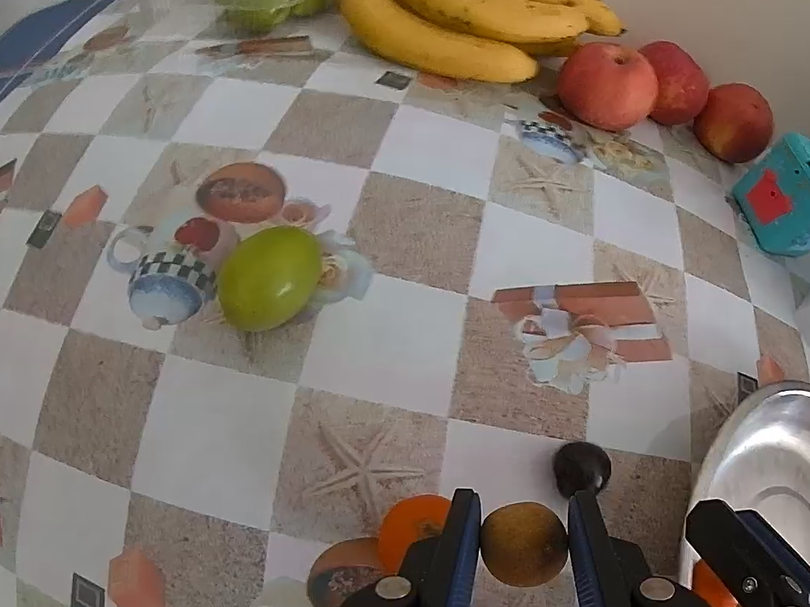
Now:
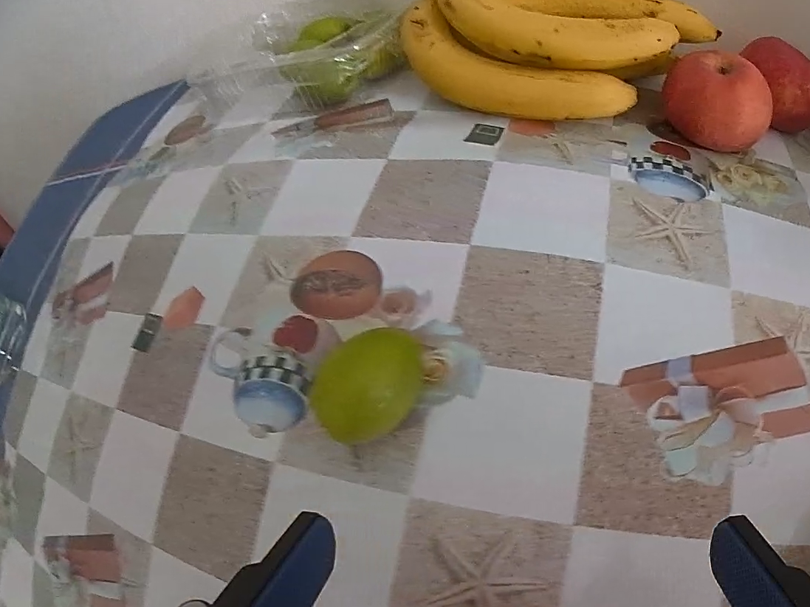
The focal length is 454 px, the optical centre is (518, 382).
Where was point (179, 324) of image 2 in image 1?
[79, 221]
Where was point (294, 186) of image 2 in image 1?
[210, 101]
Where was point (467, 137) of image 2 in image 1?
[378, 80]
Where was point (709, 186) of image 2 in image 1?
[584, 154]
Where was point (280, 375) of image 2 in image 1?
[178, 270]
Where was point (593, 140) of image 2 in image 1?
[489, 101]
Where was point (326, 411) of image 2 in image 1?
[231, 293]
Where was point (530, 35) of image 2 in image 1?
[459, 1]
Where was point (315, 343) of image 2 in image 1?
[216, 242]
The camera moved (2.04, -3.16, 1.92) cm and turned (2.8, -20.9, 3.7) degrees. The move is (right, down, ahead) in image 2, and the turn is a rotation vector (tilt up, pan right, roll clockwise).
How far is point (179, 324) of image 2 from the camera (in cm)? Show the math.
Match in image 1: (79, 221)
Lens distortion: too large to triangulate
Depth by eye ≈ 20.8 cm
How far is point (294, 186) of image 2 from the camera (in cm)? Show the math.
Match in image 1: (210, 101)
Lens distortion: too large to triangulate
Depth by eye ≈ 23.8 cm
